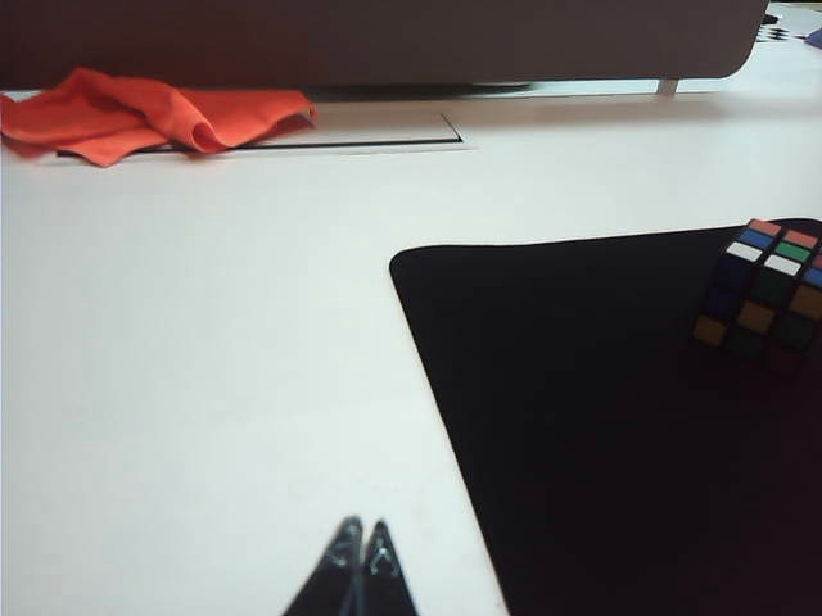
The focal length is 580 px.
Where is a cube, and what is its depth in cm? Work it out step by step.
Location: (760, 313)
Edge pixels: (747, 360), (790, 230)
Size in pixels = sqrt((790 - 747)^2 + (360 - 230)^2) = 137 px
Real size ≈ 7.8 cm
Depth = focal length * real size / size in pixels = 580 * 7.8 / 137 = 33.0 cm
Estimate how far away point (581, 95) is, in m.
0.758
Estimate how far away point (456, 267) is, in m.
0.404
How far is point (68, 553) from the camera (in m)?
0.226
